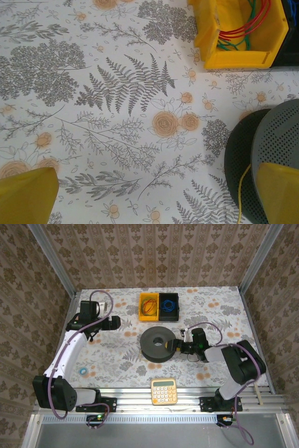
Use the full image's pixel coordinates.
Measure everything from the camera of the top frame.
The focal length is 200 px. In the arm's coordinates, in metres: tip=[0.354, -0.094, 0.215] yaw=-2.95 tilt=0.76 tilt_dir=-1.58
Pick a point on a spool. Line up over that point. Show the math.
Spool: pixel (286, 138)
Where the gripper would land: (129, 166)
Error right in the image ~ 0.204 m
Error up in the image ~ 0.034 m
Image right, in the arm's axes = (cos(yaw), sin(yaw)) = (cos(-2.95), sin(-2.95)) = (-0.982, -0.190)
Image up, in the arm's axes = (-sin(yaw), cos(yaw)) = (0.190, -0.982)
Move = error right * image right + error up * image up = 0.204 * (-0.982, -0.190) + 0.034 * (0.190, -0.982) = (-0.194, -0.072) m
Target = tip + move = (0.354, -0.094) + (-0.194, -0.072) = (0.160, -0.166) m
Distance to move = sqrt((-0.194)**2 + (-0.072)**2) = 0.207 m
Lined up before the move (within 0.02 m)? 0.207 >= 0.02, so no
